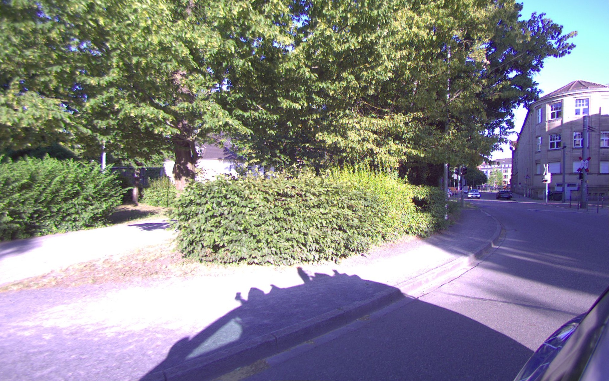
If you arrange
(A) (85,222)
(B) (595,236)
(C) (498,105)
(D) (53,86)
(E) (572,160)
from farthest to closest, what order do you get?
(E) (572,160), (C) (498,105), (B) (595,236), (A) (85,222), (D) (53,86)

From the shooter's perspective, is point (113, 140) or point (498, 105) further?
point (498, 105)

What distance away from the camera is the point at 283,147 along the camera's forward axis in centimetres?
1792

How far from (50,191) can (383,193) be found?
8.97 metres

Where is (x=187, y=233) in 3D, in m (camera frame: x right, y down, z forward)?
(-1.86, 0.74, 5.18)

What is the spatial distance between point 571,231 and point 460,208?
8794 millimetres

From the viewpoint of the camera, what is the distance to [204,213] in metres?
4.97

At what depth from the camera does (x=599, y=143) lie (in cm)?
4525

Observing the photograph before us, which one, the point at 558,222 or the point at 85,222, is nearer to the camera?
the point at 85,222

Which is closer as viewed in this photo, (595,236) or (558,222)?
(595,236)

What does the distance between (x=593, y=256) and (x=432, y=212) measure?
3.60 m

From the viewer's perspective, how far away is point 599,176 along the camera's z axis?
45263 millimetres

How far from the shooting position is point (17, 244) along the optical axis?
715cm

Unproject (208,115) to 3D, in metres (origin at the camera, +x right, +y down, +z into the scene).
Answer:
(-1.18, -0.88, 4.03)

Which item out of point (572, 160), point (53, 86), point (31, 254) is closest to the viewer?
point (53, 86)

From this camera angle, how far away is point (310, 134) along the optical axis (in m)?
7.16

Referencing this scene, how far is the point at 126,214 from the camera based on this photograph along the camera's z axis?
13.9 m

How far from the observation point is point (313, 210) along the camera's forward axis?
5.50 meters

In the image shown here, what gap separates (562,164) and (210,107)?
6039 centimetres

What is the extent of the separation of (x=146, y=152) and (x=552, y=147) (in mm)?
60570

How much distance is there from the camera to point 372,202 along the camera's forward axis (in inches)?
261

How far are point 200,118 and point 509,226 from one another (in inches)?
547

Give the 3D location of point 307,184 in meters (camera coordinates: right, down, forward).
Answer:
(0.14, -0.05, 5.76)
